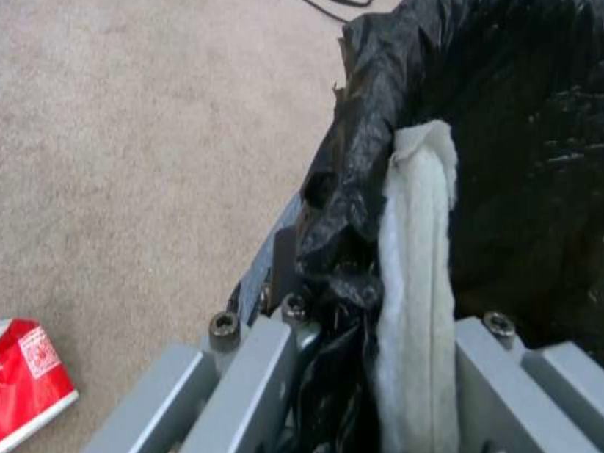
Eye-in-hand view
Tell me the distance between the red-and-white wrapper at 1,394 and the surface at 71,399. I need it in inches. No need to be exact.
Around 2 in.
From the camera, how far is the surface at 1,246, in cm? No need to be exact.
It's about 43 cm away.
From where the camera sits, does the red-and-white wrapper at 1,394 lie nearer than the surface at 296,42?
yes
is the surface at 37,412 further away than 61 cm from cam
no
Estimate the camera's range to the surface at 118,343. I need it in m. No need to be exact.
Depth: 0.41 m.
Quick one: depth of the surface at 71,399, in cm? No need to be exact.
Maybe 36 cm.
